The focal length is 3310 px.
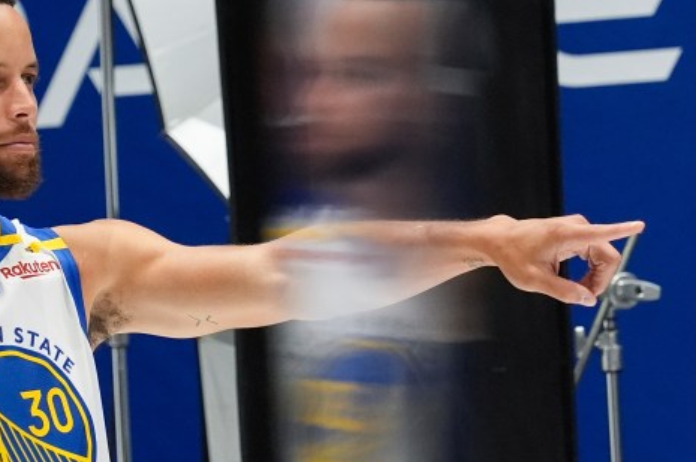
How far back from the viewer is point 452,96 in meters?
6.01

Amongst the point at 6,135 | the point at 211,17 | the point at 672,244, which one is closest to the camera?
the point at 6,135

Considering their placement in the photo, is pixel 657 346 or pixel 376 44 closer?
pixel 376 44

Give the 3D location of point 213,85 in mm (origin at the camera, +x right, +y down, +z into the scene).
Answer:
(-311, -335, 7636)

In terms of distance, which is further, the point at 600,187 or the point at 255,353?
the point at 600,187

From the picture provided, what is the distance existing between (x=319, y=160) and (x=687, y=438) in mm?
3336

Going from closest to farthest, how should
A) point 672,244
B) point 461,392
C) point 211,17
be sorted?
point 461,392 < point 211,17 < point 672,244

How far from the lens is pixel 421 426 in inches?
241

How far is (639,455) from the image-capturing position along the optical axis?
9.11 meters

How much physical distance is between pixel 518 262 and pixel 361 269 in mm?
600

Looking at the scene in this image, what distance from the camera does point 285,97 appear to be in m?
5.94

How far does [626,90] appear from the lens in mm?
9155

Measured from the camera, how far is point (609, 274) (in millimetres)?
4850

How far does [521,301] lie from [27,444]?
5.32ft

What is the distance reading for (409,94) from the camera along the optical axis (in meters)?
5.89

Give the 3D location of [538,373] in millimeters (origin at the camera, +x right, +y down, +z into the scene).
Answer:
(365, 274, 6377)

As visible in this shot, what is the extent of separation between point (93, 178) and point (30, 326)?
5.17 metres

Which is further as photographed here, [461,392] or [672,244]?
[672,244]

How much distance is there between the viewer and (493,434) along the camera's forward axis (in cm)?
630

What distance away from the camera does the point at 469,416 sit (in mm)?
6230

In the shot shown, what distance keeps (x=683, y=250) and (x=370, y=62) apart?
3321mm

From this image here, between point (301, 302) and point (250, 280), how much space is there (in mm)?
105

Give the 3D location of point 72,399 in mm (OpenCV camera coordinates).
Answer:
(-426, 262, 5104)
